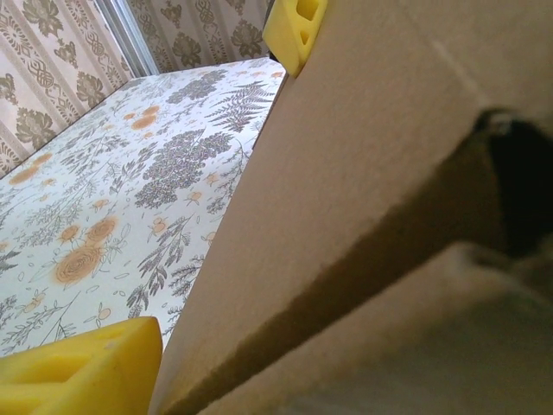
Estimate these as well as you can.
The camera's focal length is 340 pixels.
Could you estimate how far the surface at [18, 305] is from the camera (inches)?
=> 11.0
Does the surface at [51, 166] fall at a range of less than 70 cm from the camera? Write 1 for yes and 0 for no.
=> 1
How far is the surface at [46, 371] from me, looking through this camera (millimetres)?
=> 71
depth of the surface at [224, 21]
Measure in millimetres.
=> 648
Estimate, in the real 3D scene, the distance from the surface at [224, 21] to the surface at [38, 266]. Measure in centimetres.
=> 54.9
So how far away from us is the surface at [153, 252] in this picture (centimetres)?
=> 29.0
